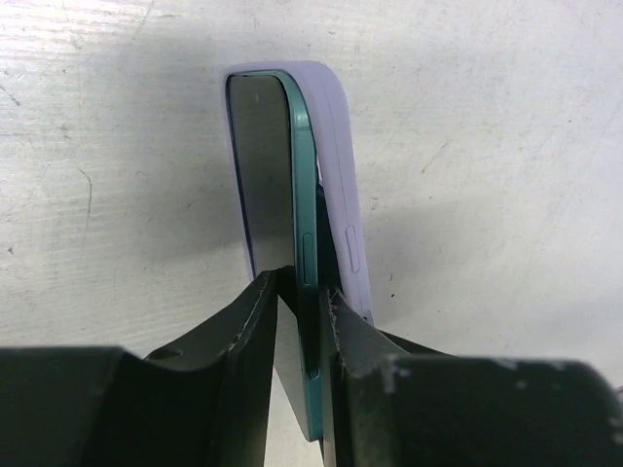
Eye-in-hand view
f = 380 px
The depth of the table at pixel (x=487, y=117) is 22 cm.
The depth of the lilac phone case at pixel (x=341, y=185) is 11 cm.
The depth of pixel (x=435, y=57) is 19 cm.
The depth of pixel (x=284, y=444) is 26 cm.
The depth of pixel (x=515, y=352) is 34 cm.
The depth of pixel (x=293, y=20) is 16 cm.
